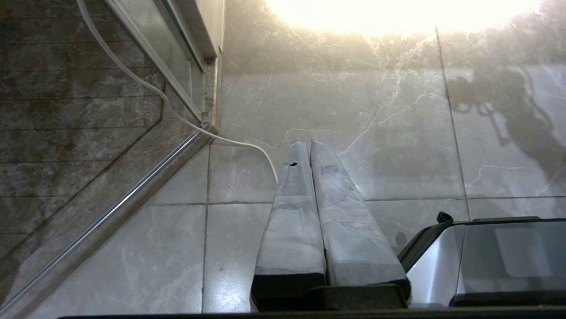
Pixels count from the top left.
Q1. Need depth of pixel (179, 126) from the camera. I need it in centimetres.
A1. 65 centimetres, roughly.

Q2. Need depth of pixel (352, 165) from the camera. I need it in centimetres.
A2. 65 centimetres, roughly.

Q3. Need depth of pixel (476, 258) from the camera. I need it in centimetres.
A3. 38 centimetres, roughly.

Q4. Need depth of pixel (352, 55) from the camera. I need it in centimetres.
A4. 73 centimetres, roughly.

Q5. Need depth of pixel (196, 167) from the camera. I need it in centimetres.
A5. 66 centimetres, roughly.

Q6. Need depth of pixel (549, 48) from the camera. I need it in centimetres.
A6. 73 centimetres, roughly.

